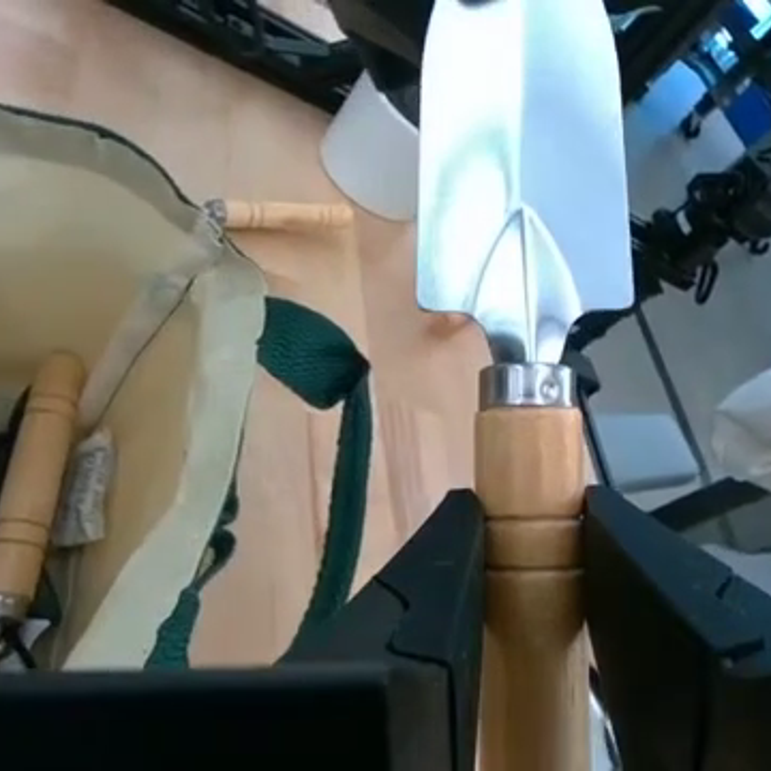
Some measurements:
Q: Which is the closer of the two, the trowel or the pale wooden handle at pixel [26, 510]? Answer in a sentence.
A: Checking the trowel against the pale wooden handle at pixel [26, 510], the one with less depth is the trowel.
Q: how long is the pale wooden handle at pixel [26, 510] actually, not in the image
(in m) Answer in a sentence.
A: The estimated length of the pale wooden handle at pixel [26, 510] is 0.076 meters.
